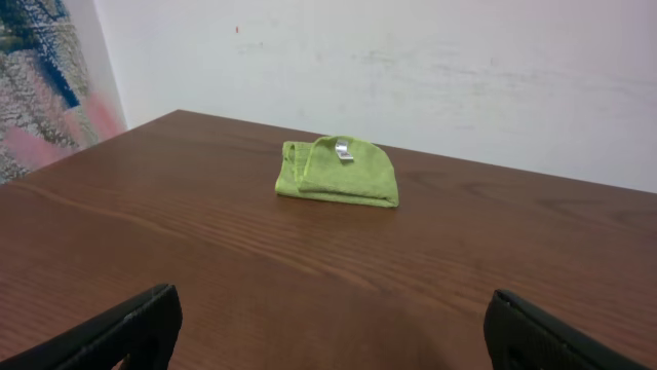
Comparing the spot at pixel (361, 73) and the spot at pixel (474, 262), the more distant object is the spot at pixel (361, 73).
In terms of distance to the camera, between the spot at pixel (161, 217) and the spot at pixel (277, 315) the larger belongs to the spot at pixel (161, 217).
Measured in 3D, the distance from the spot at pixel (171, 130) to the spot at pixel (36, 179) is 23.1 centimeters.
Measured from the camera, the closer of the spot at pixel (312, 251) and the spot at pixel (171, 130) is the spot at pixel (312, 251).
Relative to the camera, the spot at pixel (36, 179) sits at a depth of 46.5 centimeters.
